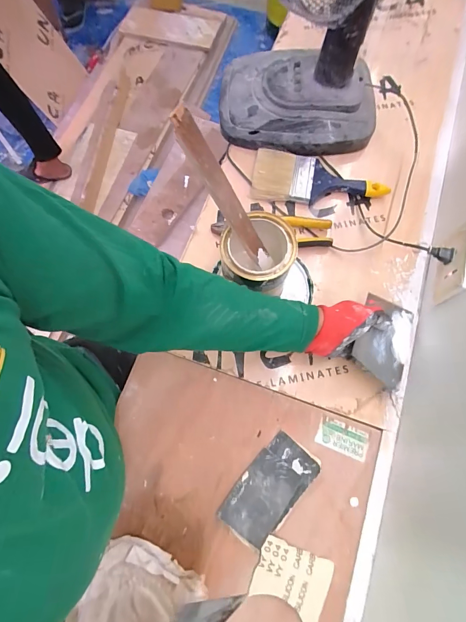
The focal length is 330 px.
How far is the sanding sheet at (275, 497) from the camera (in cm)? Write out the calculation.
Edge pixels: (301, 446), (234, 532)
True size parallel to the image plane ≈ 15.6 cm
Size in pixels = √((301 - 234)² + (532 - 446)²) = 109 px
Depth = focal length · true size / size in pixels = 330 · 15.6 / 109 = 47.2 cm
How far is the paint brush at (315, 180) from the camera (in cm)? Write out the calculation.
Edge pixels: (252, 172), (390, 192)
True size parallel to the image plane ≈ 26.5 cm
Size in pixels = √((390 - 252)² + (192 - 172)²) = 139 px
Depth = focal length · true size / size in pixels = 330 · 26.5 / 139 = 62.9 cm
